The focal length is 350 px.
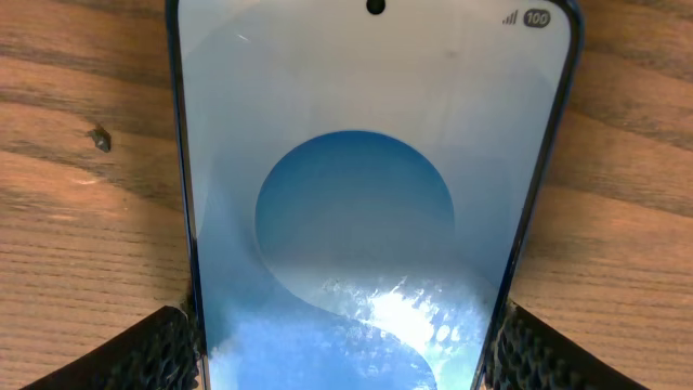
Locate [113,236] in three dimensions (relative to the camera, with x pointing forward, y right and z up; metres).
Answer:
(0.088, -0.060, -0.010)

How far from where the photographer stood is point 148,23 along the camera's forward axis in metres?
0.07

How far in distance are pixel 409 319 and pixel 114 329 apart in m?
0.08

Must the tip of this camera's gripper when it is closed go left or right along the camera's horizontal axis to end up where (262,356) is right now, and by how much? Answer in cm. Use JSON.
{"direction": "left", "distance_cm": 2.2}

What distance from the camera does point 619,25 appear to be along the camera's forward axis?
0.07 metres

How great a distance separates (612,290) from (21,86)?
0.15m

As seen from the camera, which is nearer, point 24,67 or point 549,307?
point 24,67

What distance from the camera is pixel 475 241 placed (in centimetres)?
8.0

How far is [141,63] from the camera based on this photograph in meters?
0.07

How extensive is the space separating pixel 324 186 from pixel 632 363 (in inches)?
4.21

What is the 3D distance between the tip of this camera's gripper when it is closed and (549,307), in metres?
0.06

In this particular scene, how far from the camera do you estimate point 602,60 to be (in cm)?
7.2

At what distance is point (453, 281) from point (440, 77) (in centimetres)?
4.6

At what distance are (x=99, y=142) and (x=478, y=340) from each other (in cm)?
10.3

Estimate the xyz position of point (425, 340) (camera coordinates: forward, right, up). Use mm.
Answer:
(89, 19, -37)

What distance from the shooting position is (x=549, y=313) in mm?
96

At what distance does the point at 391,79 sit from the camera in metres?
0.07

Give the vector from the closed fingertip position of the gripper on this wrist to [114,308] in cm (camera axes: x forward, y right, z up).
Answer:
(0.1, -6.4, 0.3)

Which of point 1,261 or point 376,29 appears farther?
point 1,261

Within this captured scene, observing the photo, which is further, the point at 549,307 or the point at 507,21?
the point at 549,307

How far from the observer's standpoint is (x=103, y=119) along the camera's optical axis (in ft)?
0.25

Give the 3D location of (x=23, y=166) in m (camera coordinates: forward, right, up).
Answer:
(0.081, -0.076, 0.007)

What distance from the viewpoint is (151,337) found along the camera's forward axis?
0.246 feet
